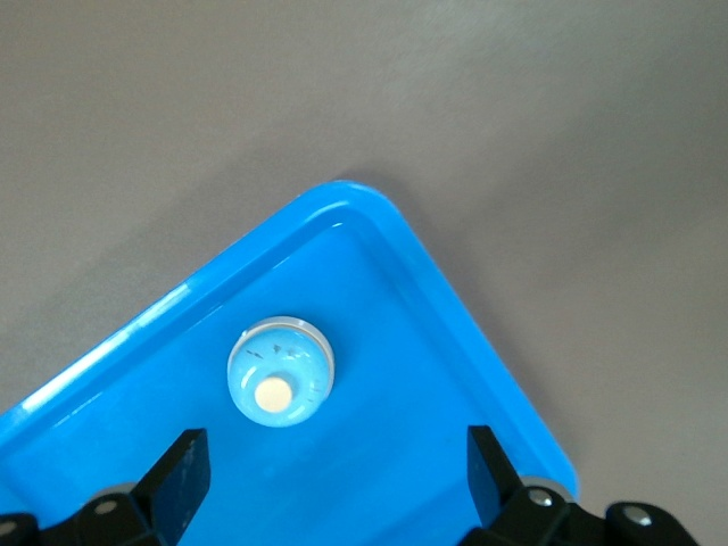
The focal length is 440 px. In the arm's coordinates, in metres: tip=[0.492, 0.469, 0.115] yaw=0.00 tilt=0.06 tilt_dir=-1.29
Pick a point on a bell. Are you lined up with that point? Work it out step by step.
Bell: at (282, 371)
Where the gripper would land: (344, 338)
Error right in the image ≈ -0.033 m
Error up in the image ≈ -0.006 m
Image right, in the arm's axes = (cos(yaw), sin(yaw)) = (cos(0.00), sin(0.00)) = (1.000, 0.000)
Image up, in the arm's axes = (-sin(yaw), cos(yaw)) = (0.000, 1.000)
Move = error right * image right + error up * image up = -0.033 * (1.000, 0.000) + (-0.006) * (0.000, 1.000) = (-0.033, -0.006) m
New position = tip + move = (0.492, 0.469) + (-0.033, -0.006) = (0.459, 0.463) m
Distance to move = sqrt((-0.033)^2 + (-0.006)^2) = 0.034 m
Lined up (within 0.02 m)? 0.034 >= 0.02, so no
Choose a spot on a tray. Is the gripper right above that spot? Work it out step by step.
Tray: at (455, 307)
Where the gripper would land: (344, 338)
Error right in the image ≈ 0.063 m
Error up in the image ≈ 0.025 m
Image right, in the arm's axes = (cos(yaw), sin(yaw)) = (cos(0.00), sin(0.00)) = (1.000, 0.000)
Image up, in the arm's axes = (-sin(yaw), cos(yaw)) = (0.000, 1.000)
Move = error right * image right + error up * image up = 0.063 * (1.000, 0.000) + 0.025 * (0.000, 1.000) = (0.063, 0.025) m
New position = tip + move = (0.492, 0.469) + (0.063, 0.025) = (0.555, 0.494) m
Distance to move = sqrt(0.063^2 + 0.025^2) = 0.068 m
Lined up (within 0.02 m)? 0.068 >= 0.02, so no
